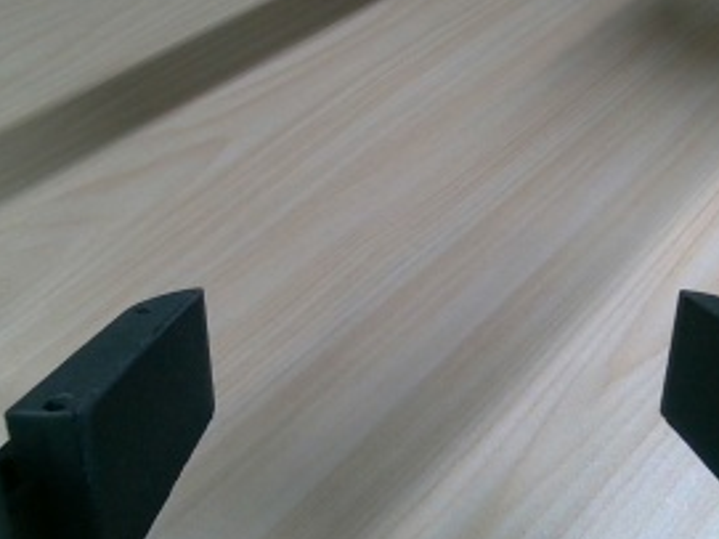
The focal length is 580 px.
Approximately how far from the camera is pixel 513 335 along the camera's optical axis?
0.248m

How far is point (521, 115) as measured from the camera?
0.335 metres

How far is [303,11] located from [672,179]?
0.275 m

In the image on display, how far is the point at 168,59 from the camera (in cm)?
38.6

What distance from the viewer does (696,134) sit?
318 millimetres

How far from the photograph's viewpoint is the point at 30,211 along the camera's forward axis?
30.6 cm

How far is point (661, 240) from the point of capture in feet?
0.900

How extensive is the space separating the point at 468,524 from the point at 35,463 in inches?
6.79

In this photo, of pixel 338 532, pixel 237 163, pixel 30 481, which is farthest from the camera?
pixel 237 163

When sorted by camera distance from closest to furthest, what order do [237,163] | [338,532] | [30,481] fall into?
[30,481]
[338,532]
[237,163]

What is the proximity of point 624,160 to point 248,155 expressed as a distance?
0.208 metres

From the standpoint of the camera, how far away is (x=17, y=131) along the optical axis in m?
0.348

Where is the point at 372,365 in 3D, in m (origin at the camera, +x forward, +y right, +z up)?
(0.244, 0.006, -0.041)

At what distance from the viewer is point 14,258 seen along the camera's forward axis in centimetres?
28.7

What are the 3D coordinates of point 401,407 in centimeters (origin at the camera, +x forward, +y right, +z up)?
(23.2, 1.7, -5.6)

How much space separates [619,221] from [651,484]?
13.1 cm

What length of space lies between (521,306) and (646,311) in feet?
0.181

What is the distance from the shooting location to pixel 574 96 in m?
0.344

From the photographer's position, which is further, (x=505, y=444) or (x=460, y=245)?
(x=460, y=245)

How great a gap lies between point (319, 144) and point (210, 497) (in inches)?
7.68

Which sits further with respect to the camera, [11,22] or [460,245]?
[11,22]

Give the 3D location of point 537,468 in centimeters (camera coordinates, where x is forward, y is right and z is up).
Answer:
(21.3, 6.7, -7.5)
